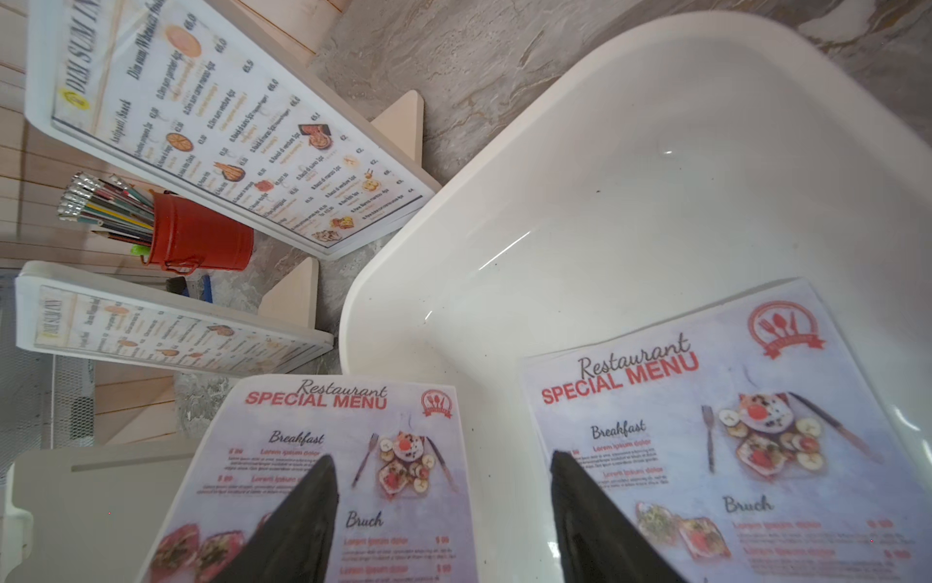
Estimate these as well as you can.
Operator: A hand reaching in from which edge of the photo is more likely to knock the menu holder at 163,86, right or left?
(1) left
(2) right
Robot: 1
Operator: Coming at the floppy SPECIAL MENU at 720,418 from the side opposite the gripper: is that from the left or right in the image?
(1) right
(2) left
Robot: 1
